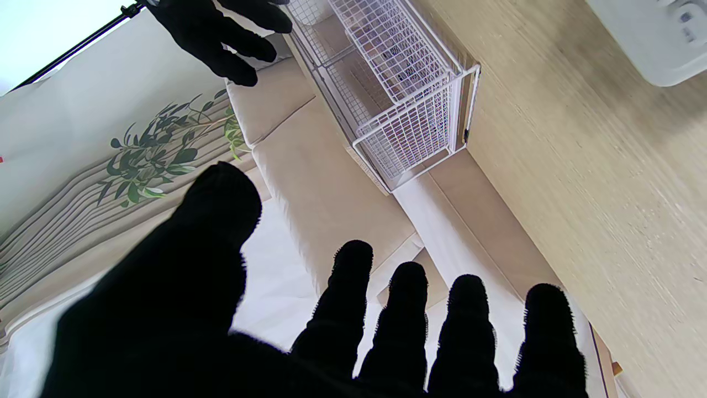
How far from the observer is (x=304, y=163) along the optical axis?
2.080ft

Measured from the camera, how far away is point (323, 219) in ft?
1.952

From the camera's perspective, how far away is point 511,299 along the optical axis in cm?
49.7

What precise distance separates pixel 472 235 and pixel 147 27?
106.4cm

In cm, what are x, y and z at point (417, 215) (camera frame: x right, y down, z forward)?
(10.5, 2.6, 55.1)

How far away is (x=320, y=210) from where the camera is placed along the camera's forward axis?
1.972 ft

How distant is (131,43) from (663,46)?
117.4 cm

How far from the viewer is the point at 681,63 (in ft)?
0.418

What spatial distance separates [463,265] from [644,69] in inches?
16.45

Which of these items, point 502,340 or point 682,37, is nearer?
point 682,37

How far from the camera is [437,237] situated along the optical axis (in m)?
0.536

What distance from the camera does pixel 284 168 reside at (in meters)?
0.637

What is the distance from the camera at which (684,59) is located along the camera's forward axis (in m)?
0.126

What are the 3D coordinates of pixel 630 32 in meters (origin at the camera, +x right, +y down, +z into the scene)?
(0.129, -0.080, 0.141)

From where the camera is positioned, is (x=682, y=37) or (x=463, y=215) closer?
(x=682, y=37)

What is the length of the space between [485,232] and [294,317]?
0.396 m
